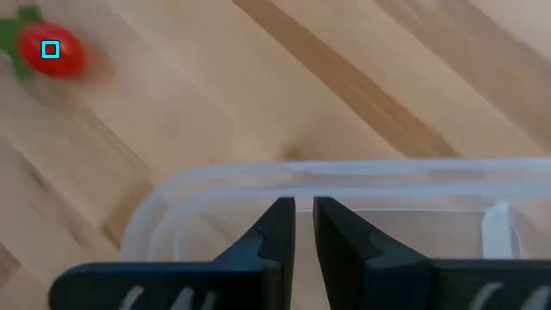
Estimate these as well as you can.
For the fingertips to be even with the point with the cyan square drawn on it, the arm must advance 4.4 cm.
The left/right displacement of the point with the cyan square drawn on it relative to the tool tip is 11.8 cm to the left.
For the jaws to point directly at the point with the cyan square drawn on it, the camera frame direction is up.
